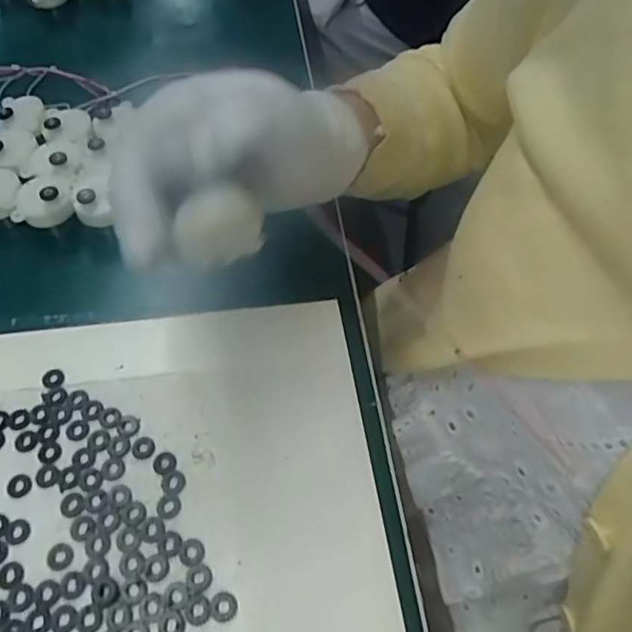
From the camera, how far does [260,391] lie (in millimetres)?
279

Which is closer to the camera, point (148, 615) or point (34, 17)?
point (148, 615)

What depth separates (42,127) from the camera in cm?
35.3

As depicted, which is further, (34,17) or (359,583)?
(34,17)

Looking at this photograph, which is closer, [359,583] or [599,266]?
[599,266]

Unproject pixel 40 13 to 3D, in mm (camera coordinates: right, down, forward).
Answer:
(-239, -262, 463)

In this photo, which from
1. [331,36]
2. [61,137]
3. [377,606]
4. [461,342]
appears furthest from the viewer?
[331,36]

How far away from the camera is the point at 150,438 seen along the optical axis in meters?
0.265

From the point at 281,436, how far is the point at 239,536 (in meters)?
0.047

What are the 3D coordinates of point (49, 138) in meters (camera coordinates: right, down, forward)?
(-0.171, -0.113, 0.347)

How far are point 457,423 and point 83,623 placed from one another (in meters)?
0.184

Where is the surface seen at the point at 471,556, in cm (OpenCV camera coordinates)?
(8.2, 12.9, 32.2)

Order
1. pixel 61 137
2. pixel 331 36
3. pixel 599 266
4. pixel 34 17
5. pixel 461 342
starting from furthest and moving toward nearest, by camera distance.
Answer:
1. pixel 331 36
2. pixel 34 17
3. pixel 61 137
4. pixel 461 342
5. pixel 599 266

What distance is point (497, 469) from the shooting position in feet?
0.922

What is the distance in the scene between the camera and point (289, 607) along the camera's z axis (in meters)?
0.229

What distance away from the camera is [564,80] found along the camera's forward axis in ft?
0.719

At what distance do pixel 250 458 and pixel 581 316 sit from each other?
0.149 metres

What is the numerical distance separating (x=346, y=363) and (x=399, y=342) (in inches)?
2.67

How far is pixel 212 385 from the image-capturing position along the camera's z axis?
280 mm

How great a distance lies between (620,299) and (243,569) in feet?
0.575

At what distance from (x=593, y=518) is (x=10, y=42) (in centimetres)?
54.5

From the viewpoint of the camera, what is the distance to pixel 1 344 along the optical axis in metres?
0.292

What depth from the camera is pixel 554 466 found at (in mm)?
249
